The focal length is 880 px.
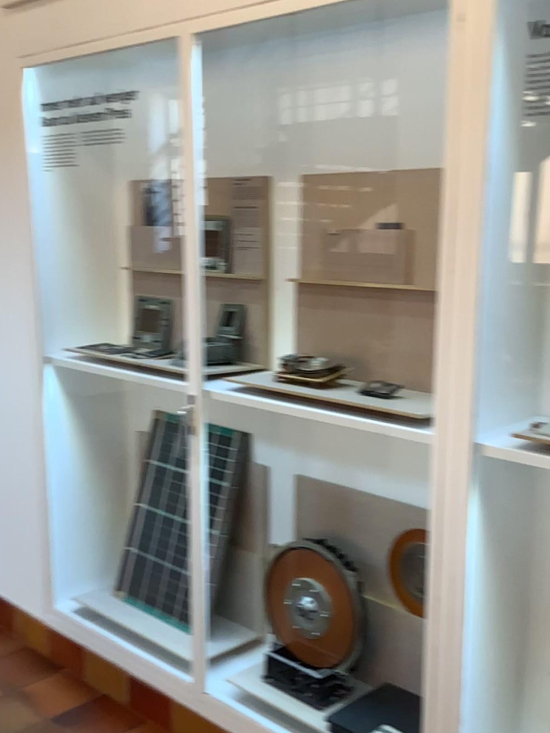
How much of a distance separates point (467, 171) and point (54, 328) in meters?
1.86

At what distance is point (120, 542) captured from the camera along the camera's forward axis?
3507 mm

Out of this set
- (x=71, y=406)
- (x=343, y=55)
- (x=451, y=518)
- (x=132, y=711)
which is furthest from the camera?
(x=71, y=406)

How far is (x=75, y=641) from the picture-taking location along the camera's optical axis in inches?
127

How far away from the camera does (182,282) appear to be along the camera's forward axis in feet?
8.17

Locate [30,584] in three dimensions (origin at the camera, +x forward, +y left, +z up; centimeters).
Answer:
(344, 96, -85)

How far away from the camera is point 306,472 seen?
277 cm

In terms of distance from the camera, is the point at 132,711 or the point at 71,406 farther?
the point at 71,406

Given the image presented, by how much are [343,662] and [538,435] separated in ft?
3.77

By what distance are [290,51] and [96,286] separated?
3.94 feet

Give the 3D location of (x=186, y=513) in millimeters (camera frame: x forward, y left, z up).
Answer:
(2637, 265, -445)

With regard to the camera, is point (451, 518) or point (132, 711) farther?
point (132, 711)

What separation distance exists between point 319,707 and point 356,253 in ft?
4.39

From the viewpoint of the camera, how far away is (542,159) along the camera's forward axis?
6.91 feet

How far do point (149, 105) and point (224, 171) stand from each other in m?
0.50

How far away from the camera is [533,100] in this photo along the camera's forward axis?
2.09 metres

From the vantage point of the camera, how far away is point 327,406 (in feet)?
7.59

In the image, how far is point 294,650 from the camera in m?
2.67

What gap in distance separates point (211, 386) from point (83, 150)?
121cm

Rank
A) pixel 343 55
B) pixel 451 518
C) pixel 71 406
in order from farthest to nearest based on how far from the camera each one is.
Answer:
pixel 71 406
pixel 343 55
pixel 451 518

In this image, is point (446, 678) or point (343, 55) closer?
point (446, 678)

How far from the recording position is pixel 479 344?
1.90 m

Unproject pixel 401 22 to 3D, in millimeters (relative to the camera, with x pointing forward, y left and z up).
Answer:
(2360, -339, 918)
